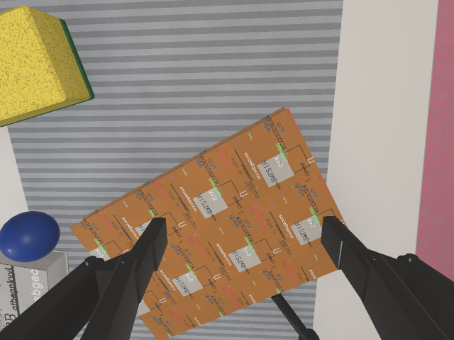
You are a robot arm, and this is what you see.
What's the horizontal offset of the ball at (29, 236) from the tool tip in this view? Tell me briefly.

Best guess: 16.7 centimetres left.

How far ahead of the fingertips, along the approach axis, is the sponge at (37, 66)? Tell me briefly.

Roughly 4.3 centimetres ahead of the tips.

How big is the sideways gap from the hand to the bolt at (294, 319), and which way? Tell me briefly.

Looks like 5.3 centimetres right.

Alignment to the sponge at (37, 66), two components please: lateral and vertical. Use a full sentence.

Move 13.1 centimetres left and 9.4 centimetres up to align with the sponge at (37, 66).

